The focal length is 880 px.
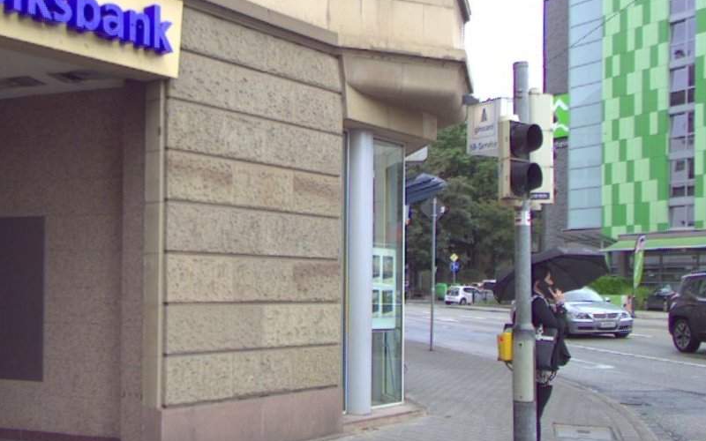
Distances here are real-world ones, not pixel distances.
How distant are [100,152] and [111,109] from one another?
1.17 ft

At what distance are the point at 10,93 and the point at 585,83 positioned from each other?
58.0 m

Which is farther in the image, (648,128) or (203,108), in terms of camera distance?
(648,128)

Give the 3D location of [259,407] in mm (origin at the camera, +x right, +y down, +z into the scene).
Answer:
(-797, 1541, 7459)

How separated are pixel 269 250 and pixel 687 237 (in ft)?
158

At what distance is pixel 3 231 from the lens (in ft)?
24.3

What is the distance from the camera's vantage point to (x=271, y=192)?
7.65 meters

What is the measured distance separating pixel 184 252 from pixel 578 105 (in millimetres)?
58642

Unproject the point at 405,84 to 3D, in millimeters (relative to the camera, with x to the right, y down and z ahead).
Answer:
(465, -1281, 9015)

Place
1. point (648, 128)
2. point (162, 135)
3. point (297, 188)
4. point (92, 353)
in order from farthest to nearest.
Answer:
1. point (648, 128)
2. point (297, 188)
3. point (92, 353)
4. point (162, 135)

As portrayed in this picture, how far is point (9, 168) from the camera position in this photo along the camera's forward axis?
7.47m

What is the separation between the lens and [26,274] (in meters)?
7.31

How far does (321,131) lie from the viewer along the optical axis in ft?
27.3

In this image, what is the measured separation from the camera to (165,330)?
261 inches

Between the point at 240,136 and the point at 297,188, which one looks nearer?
the point at 240,136

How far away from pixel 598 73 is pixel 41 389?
5831cm

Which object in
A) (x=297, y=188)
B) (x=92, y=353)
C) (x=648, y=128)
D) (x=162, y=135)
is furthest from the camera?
(x=648, y=128)

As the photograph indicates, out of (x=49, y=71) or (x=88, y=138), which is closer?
(x=49, y=71)

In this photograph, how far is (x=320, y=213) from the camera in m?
8.29

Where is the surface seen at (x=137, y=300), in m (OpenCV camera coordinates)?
(-1.71, 0.61, 6.81)

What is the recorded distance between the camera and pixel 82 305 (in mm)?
7211

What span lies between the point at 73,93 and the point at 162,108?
44.4 inches

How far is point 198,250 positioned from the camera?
6.90 m
